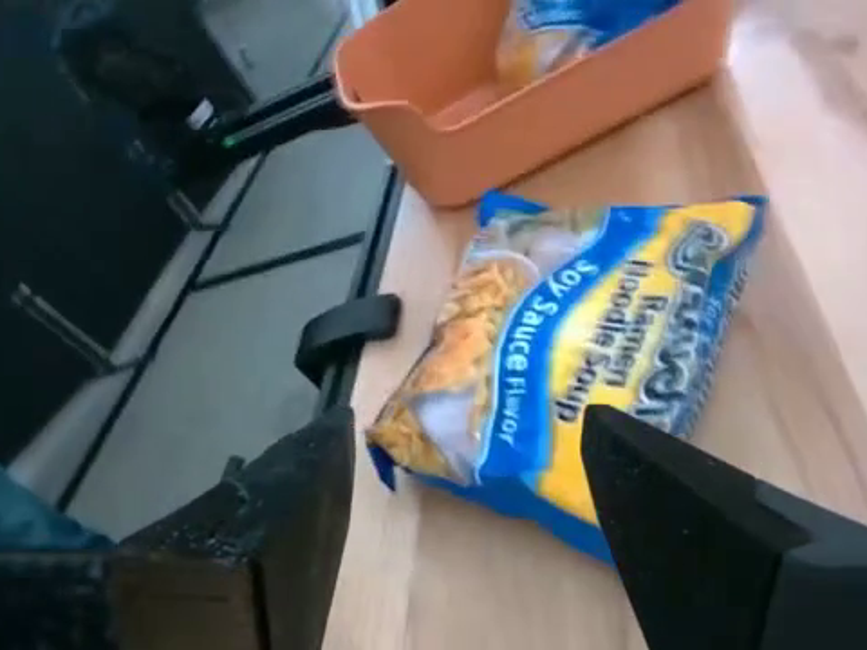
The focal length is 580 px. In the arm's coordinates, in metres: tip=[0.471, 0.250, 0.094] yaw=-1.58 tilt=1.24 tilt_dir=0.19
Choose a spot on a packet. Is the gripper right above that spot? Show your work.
Packet: at (589, 378)
Going straight down, the gripper lands at: (610, 607)
Error right in the picture ≈ 0.016 m, after correcting for the viewing angle (in raw pixels, the point is left of the landing spot)
Error up in the picture ≈ 0.057 m
Picture right, in the arm's axes = (cos(yaw), sin(yaw)) = (cos(-1.58), sin(-1.58)) = (-0.009, -1.000)
Picture up, in the arm's axes = (-sin(yaw), cos(yaw)) = (1.000, -0.009)
Move = error right × picture right + error up × picture up = 0.016 × (-0.009, -1.000) + 0.057 × (1.000, -0.009) = (0.057, -0.017) m
Target = tip + move = (0.471, 0.250) + (0.057, -0.017) = (0.528, 0.233) m
Distance to move = √(0.057² + (-0.017)²) = 0.059 m
Lined up (within 0.02 m)? 0.059 ≥ 0.02, so no
